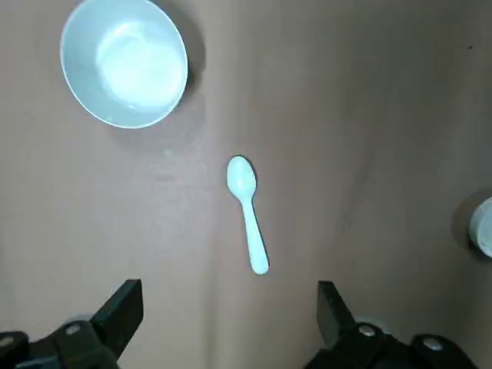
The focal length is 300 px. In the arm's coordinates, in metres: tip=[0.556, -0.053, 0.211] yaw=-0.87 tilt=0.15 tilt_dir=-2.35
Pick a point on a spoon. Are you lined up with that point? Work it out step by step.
Spoon: at (241, 180)
Where the gripper would land: (240, 184)
Error right in the image ≈ 0.001 m
Error up in the image ≈ 0.004 m
Image right, in the arm's axes = (cos(yaw), sin(yaw)) = (cos(-0.87), sin(-0.87)) = (0.645, -0.764)
Image up, in the arm's axes = (-sin(yaw), cos(yaw)) = (0.764, 0.645)
Move = error right × image right + error up × image up = 0.001 × (0.645, -0.764) + 0.004 × (0.764, 0.645) = (0.004, 0.002) m
Target = tip + move = (0.556, -0.053) + (0.004, 0.002) = (0.560, -0.051) m
Distance to move = √(0.004² + 0.002²) = 0.004 m
Lined up (within 0.02 m)? 0.004 < 0.02, so yes
